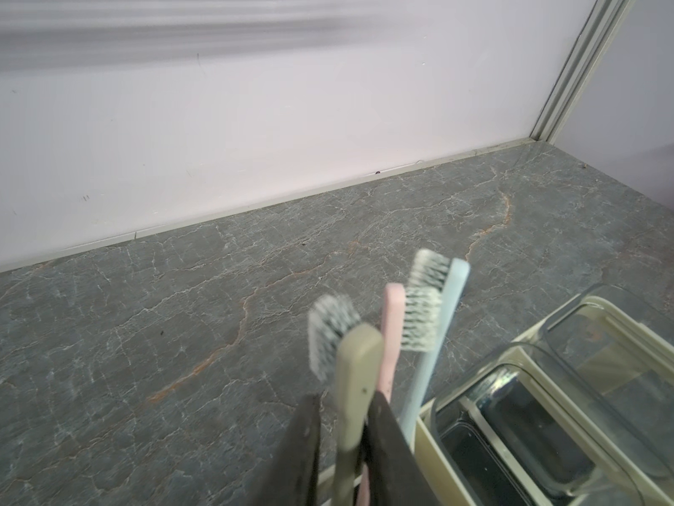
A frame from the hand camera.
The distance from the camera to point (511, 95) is 51 cm.
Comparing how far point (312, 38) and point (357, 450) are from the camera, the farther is point (312, 38).
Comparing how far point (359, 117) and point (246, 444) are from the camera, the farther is point (359, 117).
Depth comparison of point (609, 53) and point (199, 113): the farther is point (609, 53).
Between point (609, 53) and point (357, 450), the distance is 72 cm.
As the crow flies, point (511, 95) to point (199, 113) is 52 cm.
